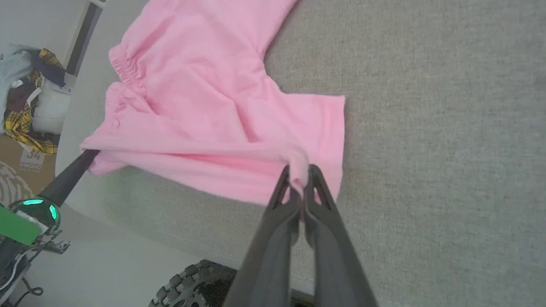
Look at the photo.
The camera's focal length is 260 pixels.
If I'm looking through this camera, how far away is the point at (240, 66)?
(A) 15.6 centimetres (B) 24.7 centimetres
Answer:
B
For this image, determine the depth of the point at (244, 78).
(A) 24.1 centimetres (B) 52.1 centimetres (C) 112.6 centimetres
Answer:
A
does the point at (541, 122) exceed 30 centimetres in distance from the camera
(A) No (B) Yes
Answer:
A
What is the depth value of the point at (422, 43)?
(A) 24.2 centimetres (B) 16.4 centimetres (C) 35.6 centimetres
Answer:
B
